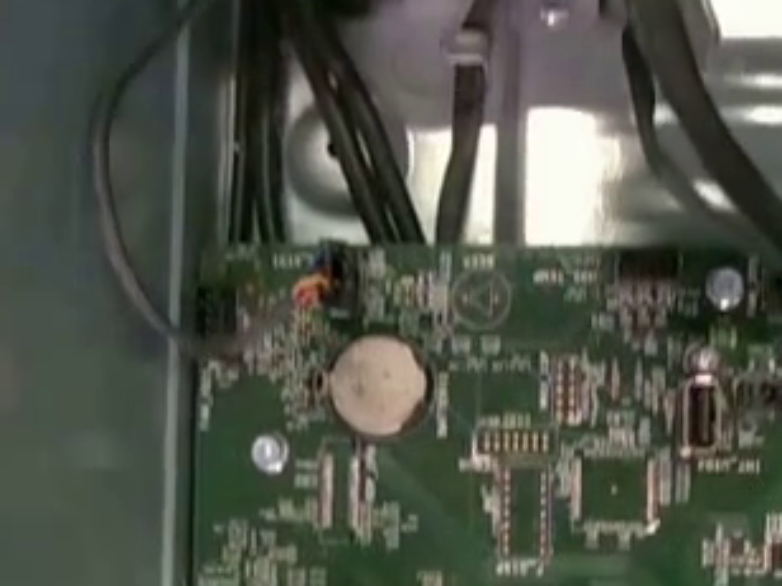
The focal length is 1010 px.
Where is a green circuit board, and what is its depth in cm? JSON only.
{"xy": [592, 452], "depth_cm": 20.8}
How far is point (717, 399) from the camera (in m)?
0.204
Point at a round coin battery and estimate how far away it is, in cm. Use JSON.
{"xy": [377, 381], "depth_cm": 20.5}
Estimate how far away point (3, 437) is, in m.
0.148
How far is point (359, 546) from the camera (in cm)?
21.0
